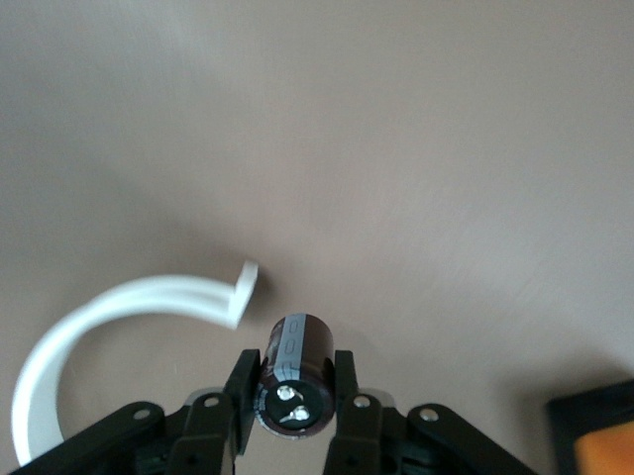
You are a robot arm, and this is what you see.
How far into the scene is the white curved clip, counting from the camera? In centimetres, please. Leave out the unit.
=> 18.7
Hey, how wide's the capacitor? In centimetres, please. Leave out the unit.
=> 2.6
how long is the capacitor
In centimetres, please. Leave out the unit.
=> 4.9
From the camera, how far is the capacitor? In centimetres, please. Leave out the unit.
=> 13.1
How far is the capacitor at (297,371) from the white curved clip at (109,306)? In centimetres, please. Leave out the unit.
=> 11.1
